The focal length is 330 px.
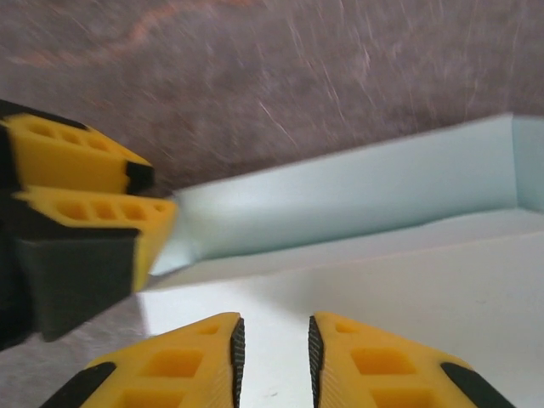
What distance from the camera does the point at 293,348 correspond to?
0.395ft

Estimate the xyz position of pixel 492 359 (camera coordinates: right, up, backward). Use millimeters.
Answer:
(69, -50, -104)

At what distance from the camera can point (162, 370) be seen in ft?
0.229

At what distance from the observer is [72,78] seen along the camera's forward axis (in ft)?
0.659

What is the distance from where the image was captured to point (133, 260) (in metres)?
0.126

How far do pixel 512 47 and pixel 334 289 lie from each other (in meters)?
0.125

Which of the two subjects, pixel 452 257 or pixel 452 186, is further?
pixel 452 186

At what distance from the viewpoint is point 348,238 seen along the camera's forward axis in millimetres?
148

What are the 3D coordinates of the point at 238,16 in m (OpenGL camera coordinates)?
(-0.019, 0.096, -0.171)

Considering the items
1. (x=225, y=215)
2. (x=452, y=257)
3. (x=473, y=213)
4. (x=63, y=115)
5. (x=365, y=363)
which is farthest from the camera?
(x=63, y=115)

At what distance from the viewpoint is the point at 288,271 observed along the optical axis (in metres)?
0.121

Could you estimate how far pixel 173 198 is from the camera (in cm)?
18.0

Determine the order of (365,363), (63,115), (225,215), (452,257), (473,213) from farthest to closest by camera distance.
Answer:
1. (63,115)
2. (225,215)
3. (473,213)
4. (452,257)
5. (365,363)

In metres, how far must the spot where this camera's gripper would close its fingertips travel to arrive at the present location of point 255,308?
0.031

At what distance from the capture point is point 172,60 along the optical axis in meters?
0.182

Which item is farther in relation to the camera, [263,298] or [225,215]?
[225,215]

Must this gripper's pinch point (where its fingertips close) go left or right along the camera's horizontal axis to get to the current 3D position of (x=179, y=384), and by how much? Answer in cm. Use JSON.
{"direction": "left", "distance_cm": 1.7}

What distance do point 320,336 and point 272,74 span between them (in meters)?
0.131

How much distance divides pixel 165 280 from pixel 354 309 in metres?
0.085

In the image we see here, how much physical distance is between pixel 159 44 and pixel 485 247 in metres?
0.185

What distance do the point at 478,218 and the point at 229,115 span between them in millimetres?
123

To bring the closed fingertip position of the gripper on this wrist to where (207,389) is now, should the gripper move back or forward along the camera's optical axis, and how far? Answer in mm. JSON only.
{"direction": "back", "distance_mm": 38}

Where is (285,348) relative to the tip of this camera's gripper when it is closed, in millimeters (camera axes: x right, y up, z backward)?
(3, -18, -27)

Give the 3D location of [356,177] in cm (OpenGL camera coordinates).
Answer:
(3.6, 1.1, -14.9)

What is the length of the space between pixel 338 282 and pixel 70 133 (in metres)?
0.134

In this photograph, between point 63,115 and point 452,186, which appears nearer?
point 452,186

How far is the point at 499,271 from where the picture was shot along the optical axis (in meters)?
0.103
